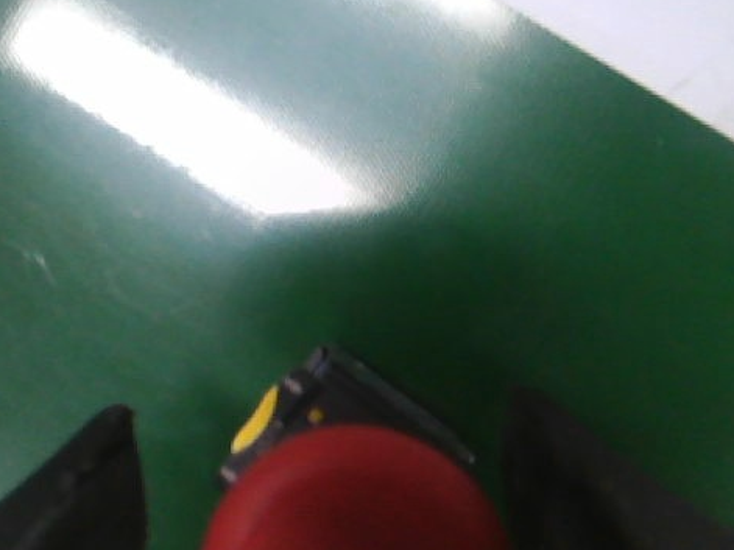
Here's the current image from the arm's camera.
In this image, the depth of the spot at pixel (292, 522) is roughly 0.094 meters.
The spot at pixel (504, 136) lies at roughly 0.165 meters from the camera.
Measured in 3D, the distance from the spot at pixel (136, 394) to the spot at pixel (321, 81) is 0.079 meters.
The photo places the spot at pixel (321, 81) at a depth of 0.165 meters.
The distance from the camera to the spot at pixel (136, 394) is 0.166 meters.
In this image, the depth of the spot at pixel (446, 346) is roughly 0.167 meters.
